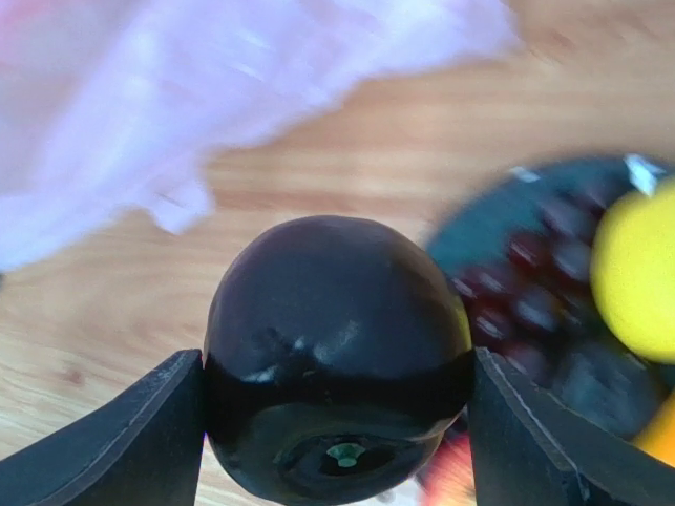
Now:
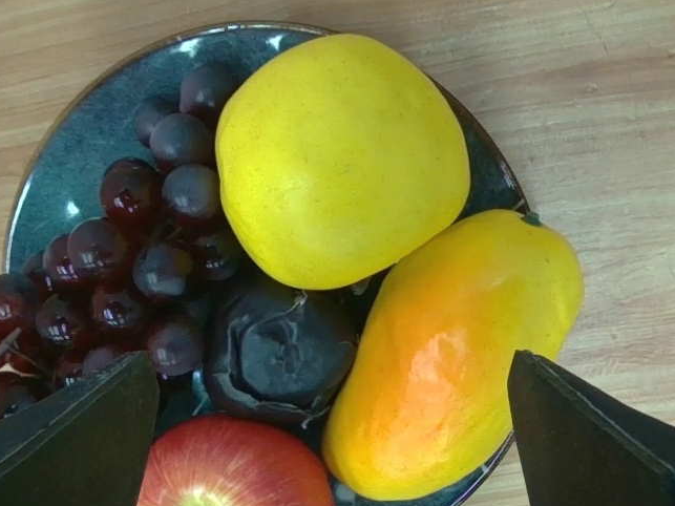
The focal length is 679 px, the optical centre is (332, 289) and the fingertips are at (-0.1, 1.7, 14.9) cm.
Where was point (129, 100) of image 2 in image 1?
[536, 187]
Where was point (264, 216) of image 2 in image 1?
[632, 297]
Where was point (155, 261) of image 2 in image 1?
[538, 302]
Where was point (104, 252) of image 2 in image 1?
[505, 284]
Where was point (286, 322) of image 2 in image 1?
[616, 375]
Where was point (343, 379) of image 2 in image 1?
[643, 437]
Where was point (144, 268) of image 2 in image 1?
[525, 304]
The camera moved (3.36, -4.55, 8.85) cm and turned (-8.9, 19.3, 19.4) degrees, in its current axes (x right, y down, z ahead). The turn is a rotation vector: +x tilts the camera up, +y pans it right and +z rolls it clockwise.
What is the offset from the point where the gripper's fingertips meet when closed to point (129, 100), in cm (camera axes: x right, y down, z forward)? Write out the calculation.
Same point in image 1: (536, 187)
Lens distortion: small
Corrected for the turn = (536, 187) rotated by (8.9, -19.3, -19.4) degrees = (245, 57)
Parallax in x = 245 - 129 = 116 px
Pixels from centre = 245 - 332 = -87 px
Depth = (focal length * move right - pixels from centre * move ahead) / parallax = (679 * 3.36 - (-87) * 8.85) / 116 = (2281.44 - (-769.95)) / 116 = 3051.39 / 116 = 26.3 cm
Right of the camera = (x - centre x) * depth / focal length = (129 - 332) * 26.3 / 679 = -7.9 cm
Down from the camera = (y - centre y) * depth / focal length = (100 - 289) * 26.3 / 679 = -7.3 cm
From the fingertips = (right, down, depth) - fingertips = (-7.9, -7.3, 26.3) - (-0.1, 1.7, 14.9) = (-7.8, -9.0, 11.4) cm
Between the fingers? no
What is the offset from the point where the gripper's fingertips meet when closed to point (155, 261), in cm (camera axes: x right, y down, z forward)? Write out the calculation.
Same point in image 1: (538, 302)
Lens distortion: small
Corrected for the turn = (538, 302) rotated by (8.9, -19.3, -19.4) degrees = (283, 169)
Parallax in x = 283 - 155 = 128 px
Pixels from centre = 283 - 332 = -49 px
Depth = (focal length * move right - pixels from centre * move ahead) / parallax = (679 * 3.36 - (-49) * 8.85) / 128 = (2281.44 - (-433.65)) / 128 = 2715.09 / 128 = 21.2 cm
Right of the camera = (x - centre x) * depth / focal length = (155 - 332) * 21.2 / 679 = -5.5 cm
Down from the camera = (y - centre y) * depth / focal length = (261 - 289) * 21.2 / 679 = -0.9 cm
From the fingertips = (right, down, depth) - fingertips = (-5.5, -0.9, 21.2) - (-0.1, 1.7, 14.9) = (-5.4, -2.6, 6.3) cm
Between the fingers? no
